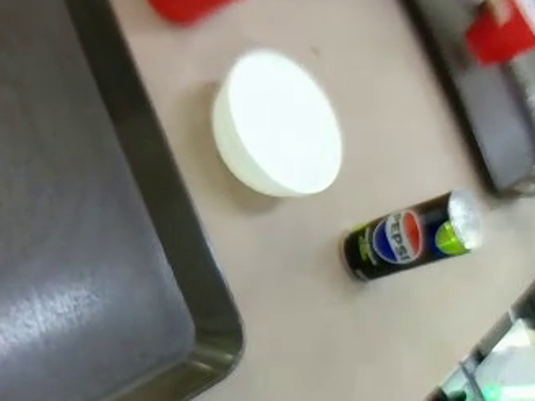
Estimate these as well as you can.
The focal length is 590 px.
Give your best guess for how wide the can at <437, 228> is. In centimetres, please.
4.5 centimetres
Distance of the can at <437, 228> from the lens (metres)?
0.433 metres
